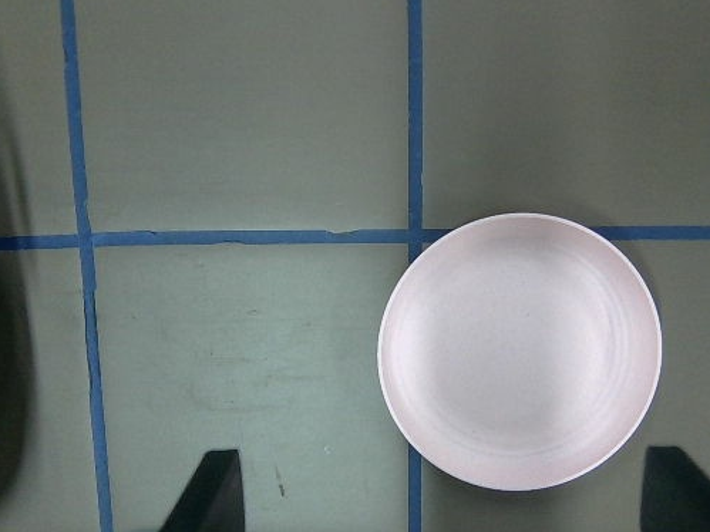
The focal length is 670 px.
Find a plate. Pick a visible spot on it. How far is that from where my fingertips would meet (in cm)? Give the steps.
Where the fingertips would meet: pixel (440, 466), depth ≈ 15.9 cm
Plate: pixel (521, 339), depth ≈ 47.9 cm
Forward = object depth - fingertip depth = 47.9 - 15.9 = 32.0 cm
Right of the fingertips ≈ 8.1 cm
Down from the fingertips ≈ -1.4 cm
Distance = √(forward² + right² + down²) = √(32.0² + 8.1² + (-1.4)²) = 33.0 cm
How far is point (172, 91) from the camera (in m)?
0.459
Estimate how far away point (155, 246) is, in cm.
47.6
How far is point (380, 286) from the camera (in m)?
0.478
